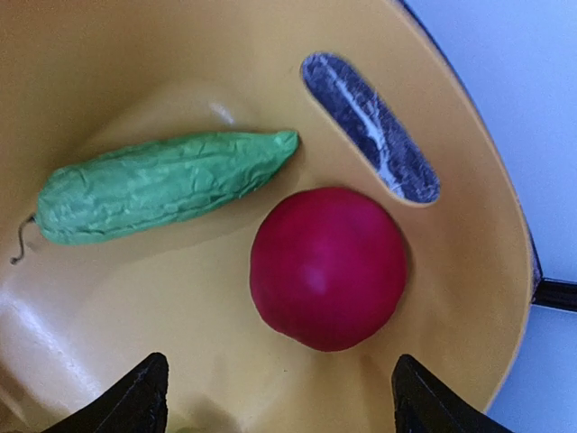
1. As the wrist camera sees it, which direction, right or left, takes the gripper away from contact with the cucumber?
right
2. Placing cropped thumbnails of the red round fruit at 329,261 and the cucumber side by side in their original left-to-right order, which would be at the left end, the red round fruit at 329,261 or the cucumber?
the cucumber
